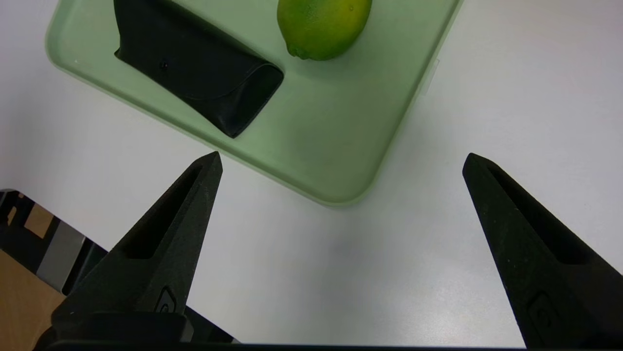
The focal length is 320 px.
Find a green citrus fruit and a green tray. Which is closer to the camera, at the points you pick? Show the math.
Green citrus fruit: pixel (321, 23), depth ≈ 21.4 cm
Green tray: pixel (314, 142), depth ≈ 26.6 cm
Comparison: 21.4 < 26.6
Closer to the camera: green citrus fruit
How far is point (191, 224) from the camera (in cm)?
9.3
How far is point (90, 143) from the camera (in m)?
0.33
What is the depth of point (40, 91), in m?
0.35
